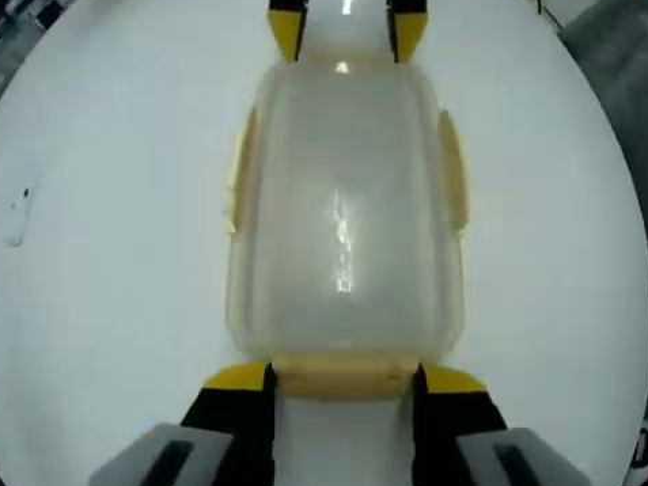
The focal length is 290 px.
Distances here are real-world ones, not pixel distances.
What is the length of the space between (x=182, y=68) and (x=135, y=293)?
6.98 inches

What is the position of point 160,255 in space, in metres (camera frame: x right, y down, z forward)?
(-0.093, 0.008, 0.145)

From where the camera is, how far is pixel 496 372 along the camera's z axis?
0.382 ft

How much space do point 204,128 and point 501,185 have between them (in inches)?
7.35

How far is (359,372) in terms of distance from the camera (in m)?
0.108

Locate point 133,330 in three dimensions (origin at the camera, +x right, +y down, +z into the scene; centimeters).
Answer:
(-11.2, 5.1, 13.5)

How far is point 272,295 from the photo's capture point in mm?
134

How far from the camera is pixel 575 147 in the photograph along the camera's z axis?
5.65 inches

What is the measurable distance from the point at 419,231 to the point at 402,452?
0.114m

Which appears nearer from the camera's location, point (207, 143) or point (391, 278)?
point (391, 278)

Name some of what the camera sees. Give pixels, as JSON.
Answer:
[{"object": "clear plastic container", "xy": [344, 207]}, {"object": "round white table", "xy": [93, 234]}]

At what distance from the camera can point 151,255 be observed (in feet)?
0.476

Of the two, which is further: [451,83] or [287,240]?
[451,83]

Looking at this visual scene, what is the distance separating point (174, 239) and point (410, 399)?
0.487 ft

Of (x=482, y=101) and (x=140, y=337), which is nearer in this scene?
(x=140, y=337)

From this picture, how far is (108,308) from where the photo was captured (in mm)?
139

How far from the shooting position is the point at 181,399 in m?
0.124

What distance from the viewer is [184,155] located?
16.0 centimetres
